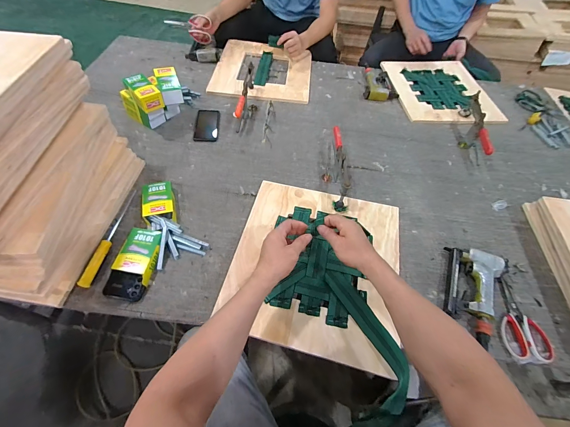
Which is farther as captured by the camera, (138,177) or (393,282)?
(138,177)

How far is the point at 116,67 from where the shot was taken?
3.619ft

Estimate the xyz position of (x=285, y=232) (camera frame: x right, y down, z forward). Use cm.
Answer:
(0.2, 3.8, 54.1)

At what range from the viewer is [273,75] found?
1182mm

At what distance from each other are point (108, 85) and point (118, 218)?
25.75 inches

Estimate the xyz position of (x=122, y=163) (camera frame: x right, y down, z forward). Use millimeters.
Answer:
(-449, -139, 754)

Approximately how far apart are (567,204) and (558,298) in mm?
249

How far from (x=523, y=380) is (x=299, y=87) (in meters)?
1.416

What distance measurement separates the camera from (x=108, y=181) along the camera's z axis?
0.708 meters

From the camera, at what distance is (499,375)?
1.162ft

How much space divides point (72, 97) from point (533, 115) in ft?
5.135

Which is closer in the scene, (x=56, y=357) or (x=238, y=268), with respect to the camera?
(x=238, y=268)

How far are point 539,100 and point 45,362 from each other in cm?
216.2

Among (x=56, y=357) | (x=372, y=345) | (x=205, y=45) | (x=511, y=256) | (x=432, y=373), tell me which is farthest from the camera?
(x=205, y=45)

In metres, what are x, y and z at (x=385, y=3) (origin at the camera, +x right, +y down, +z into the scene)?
(0.606, -1.260, 1.642)

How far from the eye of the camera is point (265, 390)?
3.202ft

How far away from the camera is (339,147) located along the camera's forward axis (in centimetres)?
83.8

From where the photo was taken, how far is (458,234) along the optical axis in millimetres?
767

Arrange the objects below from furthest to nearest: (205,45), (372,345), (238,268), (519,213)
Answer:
(205,45), (519,213), (238,268), (372,345)

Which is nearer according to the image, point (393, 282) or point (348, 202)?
point (393, 282)

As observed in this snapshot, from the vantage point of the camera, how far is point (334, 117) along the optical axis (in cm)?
103.7

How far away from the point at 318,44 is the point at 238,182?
89.4cm

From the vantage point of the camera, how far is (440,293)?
661 mm
